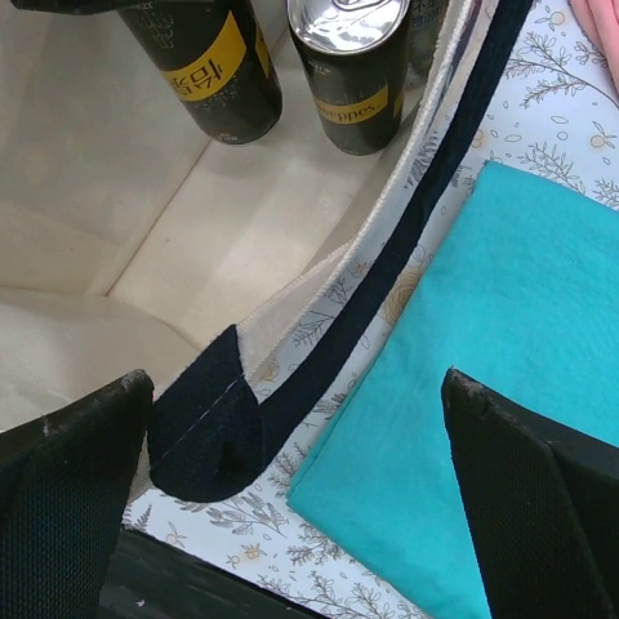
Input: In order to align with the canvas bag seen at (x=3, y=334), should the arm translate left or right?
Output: left
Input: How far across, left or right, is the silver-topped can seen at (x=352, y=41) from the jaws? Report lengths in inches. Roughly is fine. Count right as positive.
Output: 1
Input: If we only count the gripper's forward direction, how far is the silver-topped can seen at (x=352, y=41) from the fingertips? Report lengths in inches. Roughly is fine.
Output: 6
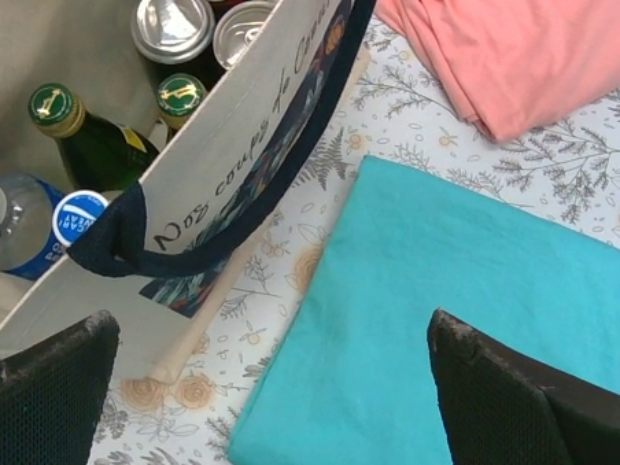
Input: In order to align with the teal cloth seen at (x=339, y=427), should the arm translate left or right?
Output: right
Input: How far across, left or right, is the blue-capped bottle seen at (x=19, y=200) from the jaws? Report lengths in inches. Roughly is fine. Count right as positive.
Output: -6
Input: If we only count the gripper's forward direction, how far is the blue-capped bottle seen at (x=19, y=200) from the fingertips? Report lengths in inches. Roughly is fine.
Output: 5
